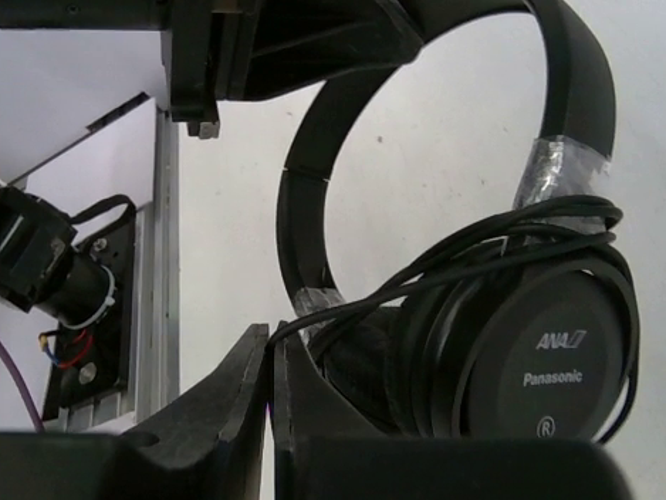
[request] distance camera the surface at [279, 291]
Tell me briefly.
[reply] Around 0.429 meters.
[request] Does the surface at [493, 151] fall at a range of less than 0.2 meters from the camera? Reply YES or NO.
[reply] NO
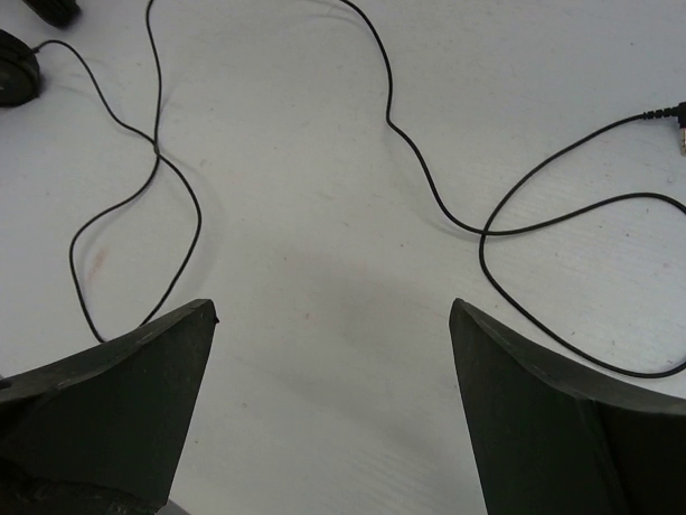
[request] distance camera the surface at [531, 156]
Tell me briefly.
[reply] Around 0.260 meters.
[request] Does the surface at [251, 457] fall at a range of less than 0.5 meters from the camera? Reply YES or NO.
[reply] YES
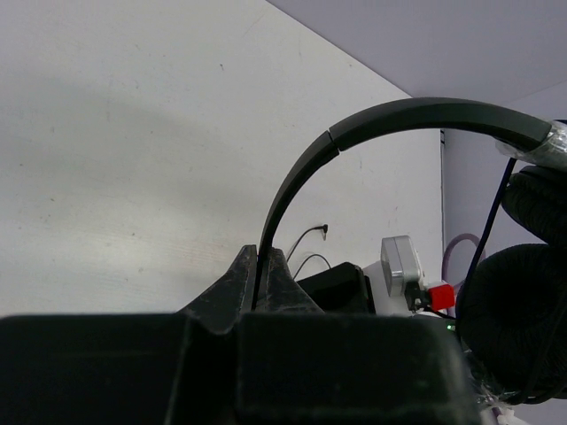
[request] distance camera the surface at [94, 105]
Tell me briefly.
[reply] Around 0.428 meters.
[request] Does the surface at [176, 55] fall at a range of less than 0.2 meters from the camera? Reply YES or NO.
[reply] NO
